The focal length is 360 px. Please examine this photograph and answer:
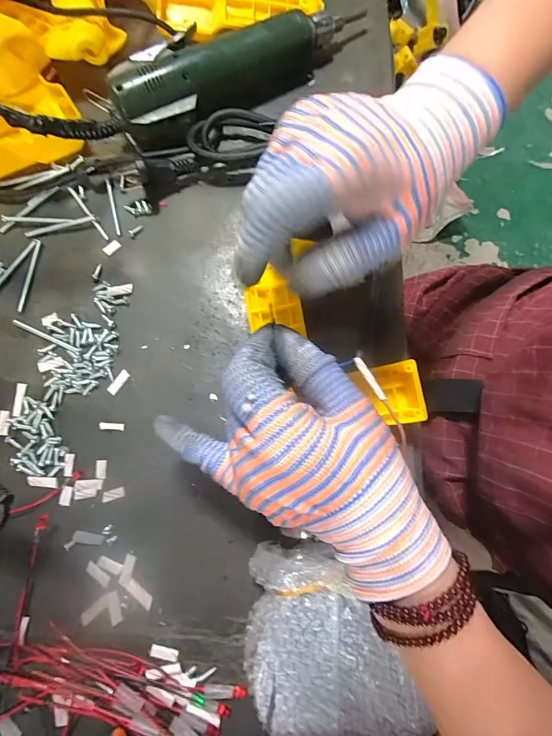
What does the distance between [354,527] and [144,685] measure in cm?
19.2

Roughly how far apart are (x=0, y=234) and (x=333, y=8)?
1.228 feet

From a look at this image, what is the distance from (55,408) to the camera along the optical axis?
0.899ft

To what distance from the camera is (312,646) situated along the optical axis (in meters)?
0.22

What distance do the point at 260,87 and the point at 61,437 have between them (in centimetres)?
34.3

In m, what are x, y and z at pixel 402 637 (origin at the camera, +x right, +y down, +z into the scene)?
(0.059, 0.126, 0.169)

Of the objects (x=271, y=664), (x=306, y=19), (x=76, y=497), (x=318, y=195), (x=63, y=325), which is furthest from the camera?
(x=306, y=19)

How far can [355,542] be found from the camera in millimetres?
169

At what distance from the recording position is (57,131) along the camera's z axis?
0.933ft

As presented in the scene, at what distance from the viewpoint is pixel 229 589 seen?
0.25m

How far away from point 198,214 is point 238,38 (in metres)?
0.15

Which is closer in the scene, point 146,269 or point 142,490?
point 142,490

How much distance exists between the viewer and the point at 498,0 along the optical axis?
0.640 ft

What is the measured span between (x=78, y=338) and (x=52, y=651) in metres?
0.21

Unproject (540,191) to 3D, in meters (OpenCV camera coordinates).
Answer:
(0.862, -0.578, 1.186)

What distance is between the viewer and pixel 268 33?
1.010ft

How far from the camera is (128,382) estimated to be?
279mm

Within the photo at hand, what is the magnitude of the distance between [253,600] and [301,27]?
0.46 m

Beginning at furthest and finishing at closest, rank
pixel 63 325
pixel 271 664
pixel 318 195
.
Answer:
1. pixel 63 325
2. pixel 271 664
3. pixel 318 195

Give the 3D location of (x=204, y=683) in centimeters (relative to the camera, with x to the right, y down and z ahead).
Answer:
(-4.6, 20.6, 23.7)

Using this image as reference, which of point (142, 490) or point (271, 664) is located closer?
point (271, 664)

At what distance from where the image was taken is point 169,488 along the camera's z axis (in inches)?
10.35

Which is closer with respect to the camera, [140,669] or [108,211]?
[140,669]
